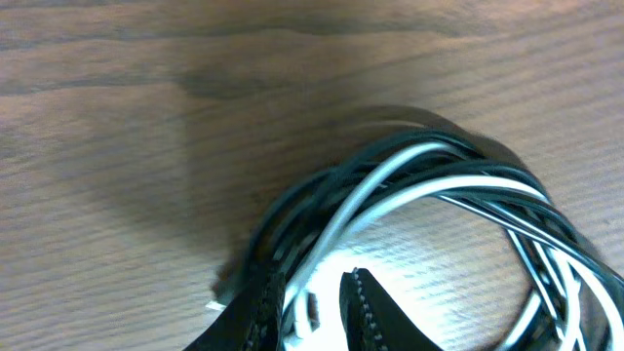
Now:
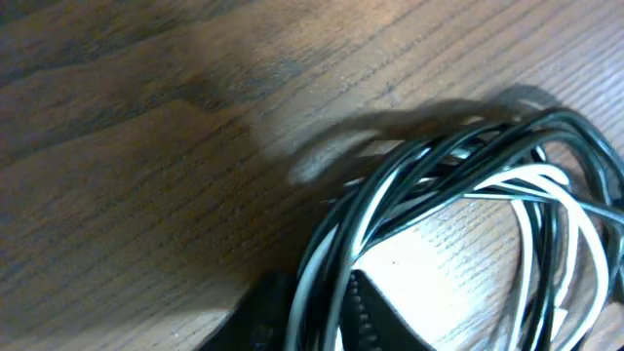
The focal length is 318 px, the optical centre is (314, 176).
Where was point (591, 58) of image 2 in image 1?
[526, 156]
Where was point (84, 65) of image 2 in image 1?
[125, 43]
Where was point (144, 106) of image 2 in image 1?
[151, 80]
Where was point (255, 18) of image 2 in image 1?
[244, 45]
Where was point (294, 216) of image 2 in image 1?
[229, 197]
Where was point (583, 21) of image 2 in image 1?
[521, 123]
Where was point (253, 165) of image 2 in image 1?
[210, 145]
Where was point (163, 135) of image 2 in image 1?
[156, 102]
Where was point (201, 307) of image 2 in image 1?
[136, 241]
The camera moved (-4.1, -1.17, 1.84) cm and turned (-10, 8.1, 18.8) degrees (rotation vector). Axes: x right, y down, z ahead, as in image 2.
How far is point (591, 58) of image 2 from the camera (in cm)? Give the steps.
Match in image 1: (526, 156)
Lens distortion: small
Without the rotation = (526, 156) rotated by (10, -8.1, -18.8) degrees = (449, 45)
Shift in x = 449 − 591 = -142 px
Pixels from centre = 449 − 314 = 135 px
Depth = (focal length × move right − pixels from centre × move ahead) / shift = (318 × (-4.1) − 135 × 1.84) / (-142) = (-1303.8 − 248.4) / (-142) = -1552.2 / (-142) = 10.9 cm
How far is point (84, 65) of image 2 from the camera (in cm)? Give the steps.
Match in image 1: (125, 43)
Lens distortion: small
Without the rotation = (125, 43) rotated by (10, -8.1, -18.8) degrees = (-12, 46)
Shift in x = -12 − 84 = -96 px
Pixels from centre = -12 − 314 = -326 px
Depth = (focal length × move right − pixels from centre × move ahead) / shift = (318 × (-4.1) − (-326) × 1.84) / (-96) = (-1303.8 − (-599.84)) / (-96) = -703.96 / (-96) = 7.3 cm
